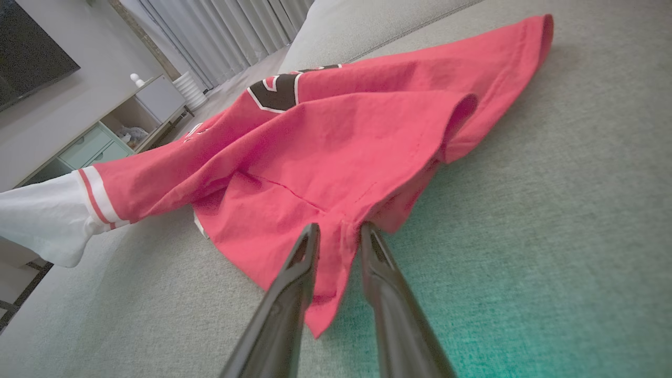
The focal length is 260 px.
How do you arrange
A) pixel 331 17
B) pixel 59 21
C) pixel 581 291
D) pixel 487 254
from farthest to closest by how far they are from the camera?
pixel 59 21, pixel 331 17, pixel 487 254, pixel 581 291

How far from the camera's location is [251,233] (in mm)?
162

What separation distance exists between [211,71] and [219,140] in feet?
13.624

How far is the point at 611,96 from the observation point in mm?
125

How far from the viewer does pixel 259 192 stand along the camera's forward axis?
0.180 meters

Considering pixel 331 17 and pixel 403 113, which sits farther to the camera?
pixel 331 17

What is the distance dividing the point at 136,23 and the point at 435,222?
12.657 ft

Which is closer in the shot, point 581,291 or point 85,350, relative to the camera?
point 581,291

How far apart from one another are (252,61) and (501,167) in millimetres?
4042

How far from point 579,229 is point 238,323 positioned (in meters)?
0.170

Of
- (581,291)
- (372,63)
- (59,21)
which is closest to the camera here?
(581,291)

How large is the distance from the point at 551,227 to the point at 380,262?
0.080 meters

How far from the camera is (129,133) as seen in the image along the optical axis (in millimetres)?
2300

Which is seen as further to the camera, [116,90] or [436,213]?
[116,90]

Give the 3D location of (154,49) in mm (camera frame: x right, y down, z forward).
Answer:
(-2010, -1778, 2771)

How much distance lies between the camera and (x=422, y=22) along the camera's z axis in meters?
0.478

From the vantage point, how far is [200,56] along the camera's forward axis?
11.192 feet

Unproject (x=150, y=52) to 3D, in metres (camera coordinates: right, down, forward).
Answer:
(-2.084, -1.765, 2.816)

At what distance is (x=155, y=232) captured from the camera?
10.23 inches

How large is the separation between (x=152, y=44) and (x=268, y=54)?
1.308 m

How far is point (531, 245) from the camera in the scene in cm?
10.4

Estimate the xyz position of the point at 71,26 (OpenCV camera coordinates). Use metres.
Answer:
(-2.392, -1.661, 2.167)

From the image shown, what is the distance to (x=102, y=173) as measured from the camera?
221 mm
